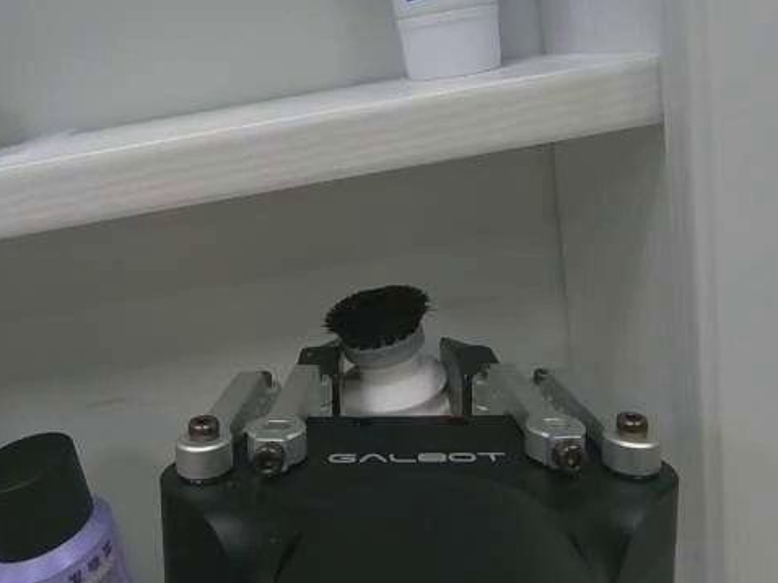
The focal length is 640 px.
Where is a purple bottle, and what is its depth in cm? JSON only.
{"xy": [51, 534], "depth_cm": 21.3}
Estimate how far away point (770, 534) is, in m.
0.172
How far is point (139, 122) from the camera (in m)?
0.233
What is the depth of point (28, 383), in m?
0.261
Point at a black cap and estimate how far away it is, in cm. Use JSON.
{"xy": [28, 489], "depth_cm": 21.0}
